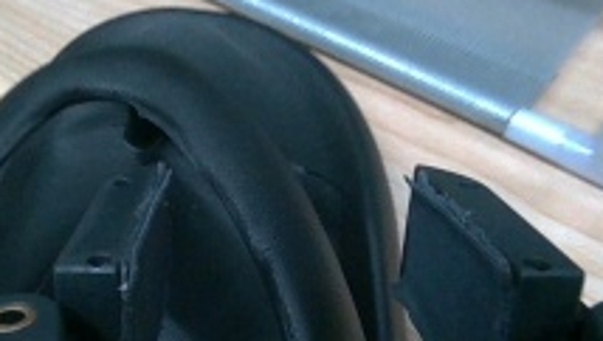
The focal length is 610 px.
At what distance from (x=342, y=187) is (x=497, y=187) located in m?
0.057

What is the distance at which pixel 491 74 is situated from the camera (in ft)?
0.740

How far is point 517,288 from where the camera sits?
0.241ft

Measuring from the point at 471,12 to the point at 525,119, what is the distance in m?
0.066

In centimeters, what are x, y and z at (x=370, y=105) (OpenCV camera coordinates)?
(2.3, -2.2, 21.8)

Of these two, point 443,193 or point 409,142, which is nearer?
point 443,193

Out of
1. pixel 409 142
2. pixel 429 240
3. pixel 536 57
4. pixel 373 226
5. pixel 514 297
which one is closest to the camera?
pixel 514 297

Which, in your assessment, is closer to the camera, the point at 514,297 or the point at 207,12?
the point at 514,297

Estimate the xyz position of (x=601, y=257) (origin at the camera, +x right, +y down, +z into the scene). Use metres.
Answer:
(0.083, 0.025, 0.181)

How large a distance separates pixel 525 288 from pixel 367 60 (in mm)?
163

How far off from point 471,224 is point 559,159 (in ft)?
0.424

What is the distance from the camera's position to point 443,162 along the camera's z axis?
20.2cm

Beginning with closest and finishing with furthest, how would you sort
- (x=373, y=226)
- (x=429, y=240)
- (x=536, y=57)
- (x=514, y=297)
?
(x=514, y=297) → (x=429, y=240) → (x=373, y=226) → (x=536, y=57)

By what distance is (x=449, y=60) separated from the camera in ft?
0.749

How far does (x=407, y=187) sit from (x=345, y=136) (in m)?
0.031

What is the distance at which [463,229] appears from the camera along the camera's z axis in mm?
85

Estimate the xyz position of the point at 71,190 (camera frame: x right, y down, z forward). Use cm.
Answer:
(-6.3, 0.5, 16.2)

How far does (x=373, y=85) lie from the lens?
8.85 inches

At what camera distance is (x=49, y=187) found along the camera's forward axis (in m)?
0.163

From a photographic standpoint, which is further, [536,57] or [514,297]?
[536,57]

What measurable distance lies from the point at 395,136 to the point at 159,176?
0.411ft

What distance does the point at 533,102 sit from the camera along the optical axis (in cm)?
21.7

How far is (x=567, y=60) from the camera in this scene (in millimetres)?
234
